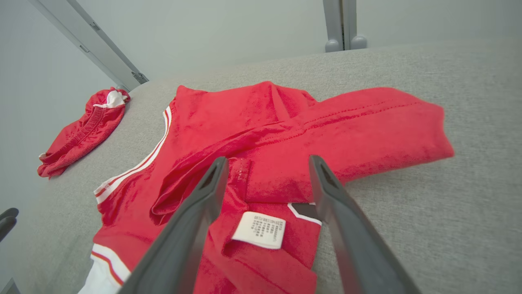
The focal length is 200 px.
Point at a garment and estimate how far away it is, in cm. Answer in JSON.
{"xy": [87, 132], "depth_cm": 40.0}
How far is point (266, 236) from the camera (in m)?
0.136
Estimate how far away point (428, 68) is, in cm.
21.9
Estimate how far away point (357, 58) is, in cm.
27.8
